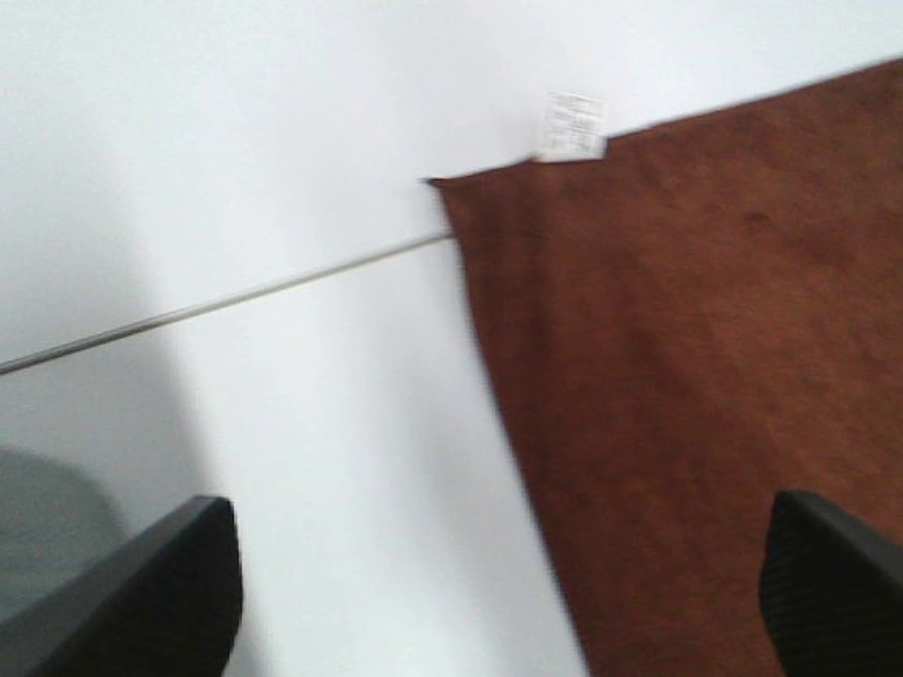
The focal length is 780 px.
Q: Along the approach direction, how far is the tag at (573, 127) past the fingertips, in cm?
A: 27.1
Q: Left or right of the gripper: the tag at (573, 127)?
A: right
